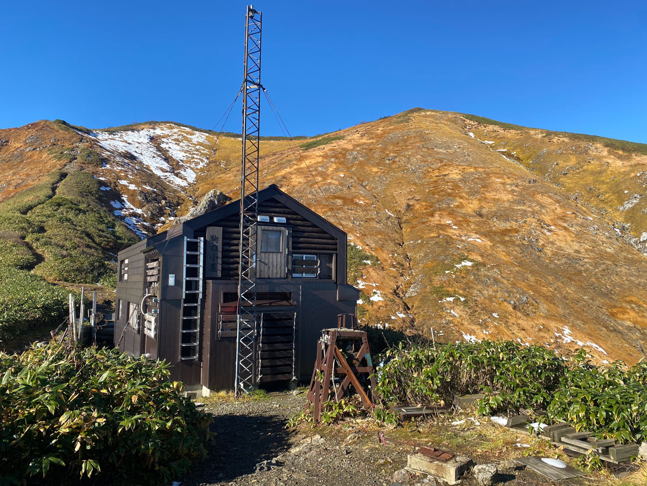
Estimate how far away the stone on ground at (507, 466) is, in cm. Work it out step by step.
Edges: (496, 466), (516, 466)
Physical size ≈ 36.0 cm
Size in the image = 516 - 496 = 20 px
Focal length ≈ 410 px
Distance from the camera = focal length * physical size / size in the image = 410 * 36.0 / 20 = 738.0 cm
